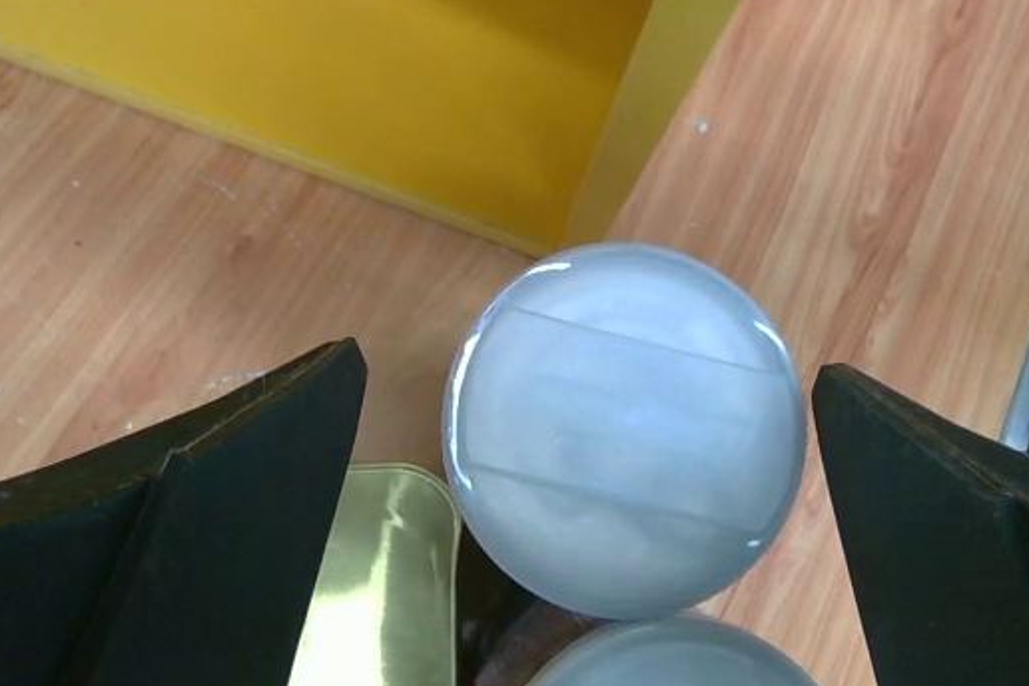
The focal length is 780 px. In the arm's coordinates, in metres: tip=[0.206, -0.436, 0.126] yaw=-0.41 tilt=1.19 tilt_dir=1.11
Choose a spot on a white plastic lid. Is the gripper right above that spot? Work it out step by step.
White plastic lid: at (625, 405)
Going straight down, the gripper lands at: (586, 371)
Error right in the image ≈ 0.006 m
Error up in the image ≈ -0.008 m
Image right, in the arm's axes = (cos(yaw), sin(yaw)) = (cos(-0.41), sin(-0.41)) = (0.917, -0.399)
Image up, in the arm's axes = (-sin(yaw), cos(yaw)) = (0.399, 0.917)
Move = error right · image right + error up · image up = 0.006 · (0.917, -0.399) + (-0.008) · (0.399, 0.917) = (0.002, -0.010) m
New position = tip + move = (0.206, -0.436) + (0.002, -0.010) = (0.208, -0.446) m
Distance to move = √(0.002² + (-0.010)²) = 0.010 m
Lined up (within 0.02 m)? 0.010 < 0.02, so yes
